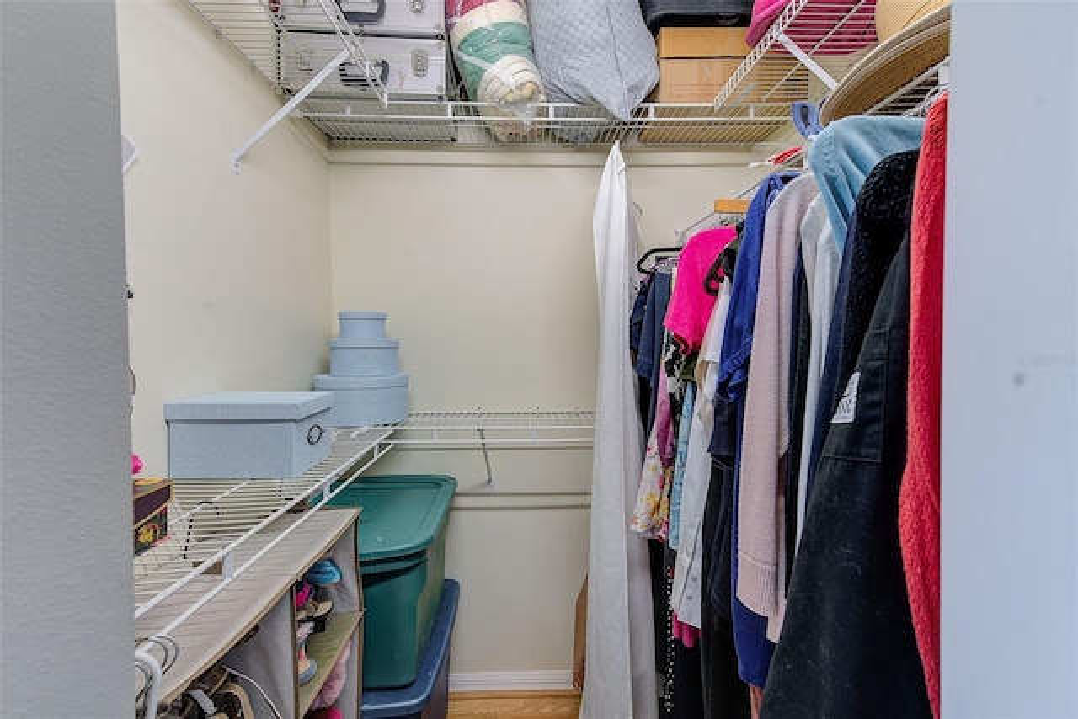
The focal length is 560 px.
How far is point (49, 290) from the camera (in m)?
0.404
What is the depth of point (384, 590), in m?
1.148
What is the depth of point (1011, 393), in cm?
35.8
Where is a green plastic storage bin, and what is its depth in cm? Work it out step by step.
Pixel: (400, 568)
Edges: (393, 687), (405, 475)
Size in pixels = sqrt((405 - 393)^2 + (687 - 475)^2) = 212 px
Physical size ≈ 44.9 cm
Distance from the camera = focal length * physical size / size in pixels = 560 * 44.9 / 212 = 118.6 cm
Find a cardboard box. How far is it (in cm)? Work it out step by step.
Pixel: (701, 42)
Edges: (656, 41), (747, 42)
Size in pixels = sqrt((747 - 656)^2 + (42 - 41)^2) = 91 px
Physical size ≈ 22.0 cm
Distance from the camera = focal length * physical size / size in pixels = 560 * 22.0 / 91 = 135.4 cm
